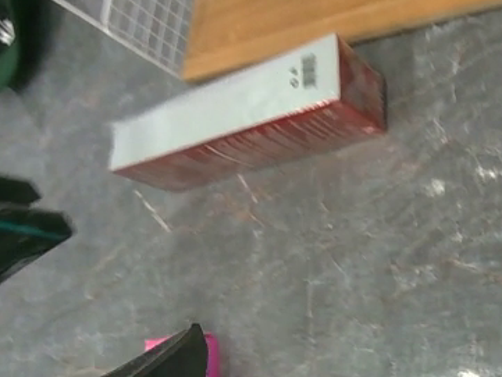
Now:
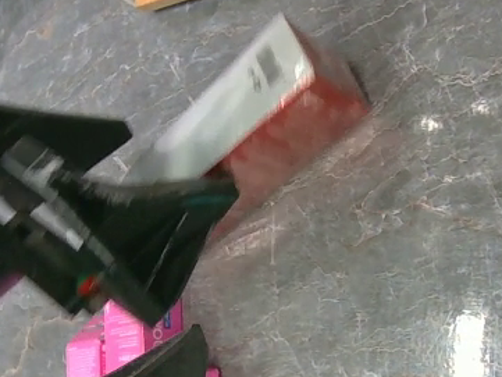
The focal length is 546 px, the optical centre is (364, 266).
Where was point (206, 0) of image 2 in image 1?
hidden
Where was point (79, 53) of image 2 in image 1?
[123, 120]
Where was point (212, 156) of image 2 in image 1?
moved
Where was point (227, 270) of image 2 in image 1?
[264, 322]
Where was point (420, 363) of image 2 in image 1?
out of view
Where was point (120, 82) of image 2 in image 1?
hidden
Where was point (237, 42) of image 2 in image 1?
hidden
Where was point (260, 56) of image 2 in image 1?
moved
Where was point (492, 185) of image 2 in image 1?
out of view
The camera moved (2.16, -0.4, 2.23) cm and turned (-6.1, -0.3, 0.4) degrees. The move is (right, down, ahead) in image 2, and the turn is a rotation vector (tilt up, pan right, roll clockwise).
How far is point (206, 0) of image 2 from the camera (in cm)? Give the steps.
Same point in image 1: hidden, so can't triangulate
Depth ~ 37.4 cm
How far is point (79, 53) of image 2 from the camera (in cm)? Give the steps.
Same point in image 1: (123, 120)
Lens distortion: small
Corrected for the turn = (123, 120) rotated by (6.1, 0.3, -0.4) degrees = (117, 58)
Disparity in x = 117 - 79 = 38 px
Pixels from centre = 117 - 364 = -247 px
Depth = (focal length * move right - pixels from centre * move ahead) / disparity = (546 * 2.16 - (-247) * 2.23) / 38 = (1179.36 - (-550.81)) / 38 = 1730.17 / 38 = 45.5 cm
